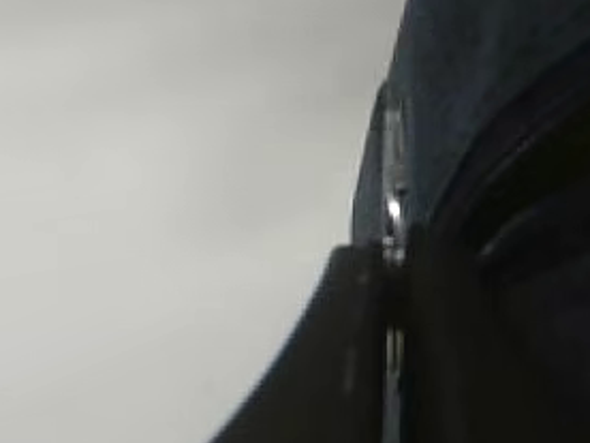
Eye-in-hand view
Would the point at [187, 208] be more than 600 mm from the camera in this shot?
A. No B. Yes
A. No
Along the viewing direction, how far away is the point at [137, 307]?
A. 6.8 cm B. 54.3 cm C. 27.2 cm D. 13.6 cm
C. 27.2 cm
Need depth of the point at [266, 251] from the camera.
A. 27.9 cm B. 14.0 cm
A. 27.9 cm
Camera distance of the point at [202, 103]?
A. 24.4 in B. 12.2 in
B. 12.2 in
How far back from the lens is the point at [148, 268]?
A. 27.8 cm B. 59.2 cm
A. 27.8 cm
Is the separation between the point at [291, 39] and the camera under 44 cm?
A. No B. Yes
B. Yes
